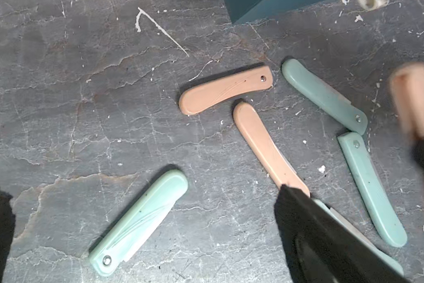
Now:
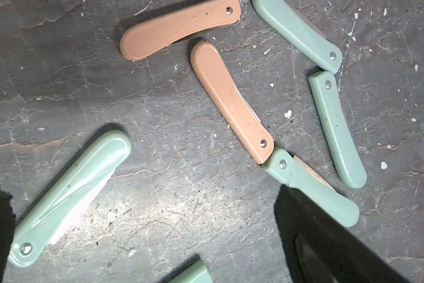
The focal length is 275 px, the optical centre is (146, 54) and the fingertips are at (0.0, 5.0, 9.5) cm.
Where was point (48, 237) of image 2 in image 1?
[123, 254]
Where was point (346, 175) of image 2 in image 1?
[385, 232]
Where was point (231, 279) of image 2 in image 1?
out of view
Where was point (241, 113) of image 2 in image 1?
[278, 164]
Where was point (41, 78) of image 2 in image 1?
[122, 125]
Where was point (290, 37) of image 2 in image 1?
[317, 101]
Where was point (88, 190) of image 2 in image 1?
[154, 217]
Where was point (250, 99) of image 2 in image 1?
[286, 153]
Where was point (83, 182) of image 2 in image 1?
[150, 209]
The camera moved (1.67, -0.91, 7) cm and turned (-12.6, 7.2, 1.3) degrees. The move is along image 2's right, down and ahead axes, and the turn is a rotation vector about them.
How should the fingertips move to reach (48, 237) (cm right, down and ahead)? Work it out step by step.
Same point in image 1: (123, 254)
Lens distortion: small
Corrected for the turn = (123, 254) rotated by (12.6, -7.2, -1.3) degrees = (96, 176)
Shift in y = 176 − 237 = -61 px
Pixels from centre = 176 − 54 = 122 px
Depth = (focal length × move down − pixels from centre × move ahead) / shift = (275 × (-0.91) − 122 × 7) / (-61) = (-250.25 − 854) / (-61) = -1104.25 / (-61) = 18.1 cm
Right of the camera ≈ -6.4 cm
Down from the camera ≈ 11.4 cm
Offset = (right, down, depth) − fingertips = (-6.4, 11.4, 18.1) − (0.0, 5.0, 9.5) = (-6.4, 6.4, 8.6) cm
Is that point where the fingertips would close? no
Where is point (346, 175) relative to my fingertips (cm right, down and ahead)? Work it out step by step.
Same point in image 1: (385, 232)
Lens distortion: small, but non-square pixels can throw off triangulation
Depth ≈ 22.9 cm
Right of the camera ≈ 16.7 cm
Down from the camera ≈ 9.5 cm
Offset = (right, down, depth) − fingertips = (16.7, 9.5, 22.9) − (0.0, 5.0, 9.5) = (16.7, 4.5, 13.4) cm
Is that point where the fingertips would close? no
